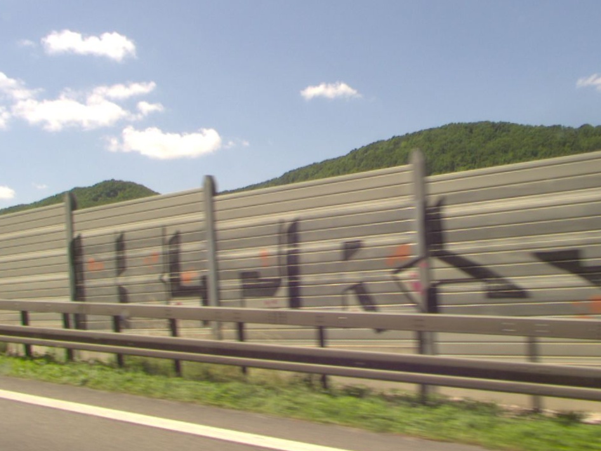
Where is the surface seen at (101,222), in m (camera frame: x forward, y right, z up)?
(12.84, -4.05, 0.06)

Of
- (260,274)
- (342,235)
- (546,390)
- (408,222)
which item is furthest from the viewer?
(260,274)

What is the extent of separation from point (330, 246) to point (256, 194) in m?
1.67

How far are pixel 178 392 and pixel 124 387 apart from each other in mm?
1002

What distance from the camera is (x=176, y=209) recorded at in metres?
11.6

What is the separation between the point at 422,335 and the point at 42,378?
6106mm

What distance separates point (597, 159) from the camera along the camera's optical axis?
299 inches

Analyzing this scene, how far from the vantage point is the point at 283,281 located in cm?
1012

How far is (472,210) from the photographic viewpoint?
8.42 metres

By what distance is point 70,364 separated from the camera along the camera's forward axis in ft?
33.1

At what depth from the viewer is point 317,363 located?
7502 millimetres

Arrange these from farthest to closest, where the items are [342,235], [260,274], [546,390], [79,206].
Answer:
[79,206] > [260,274] > [342,235] > [546,390]

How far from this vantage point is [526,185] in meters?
8.08

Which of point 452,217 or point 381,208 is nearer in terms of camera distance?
point 452,217

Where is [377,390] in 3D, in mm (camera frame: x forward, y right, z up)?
(9086, 1151, -2354)

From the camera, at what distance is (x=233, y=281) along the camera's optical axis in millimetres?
10790

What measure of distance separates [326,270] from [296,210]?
1.09 meters

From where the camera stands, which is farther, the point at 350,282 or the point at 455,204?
the point at 350,282

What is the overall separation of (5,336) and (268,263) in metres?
5.07

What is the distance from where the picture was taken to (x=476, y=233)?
8.39 meters

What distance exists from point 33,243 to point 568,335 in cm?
1202

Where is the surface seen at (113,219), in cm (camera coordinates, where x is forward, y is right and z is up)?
(1262, -373, 10)

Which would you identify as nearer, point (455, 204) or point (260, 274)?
point (455, 204)
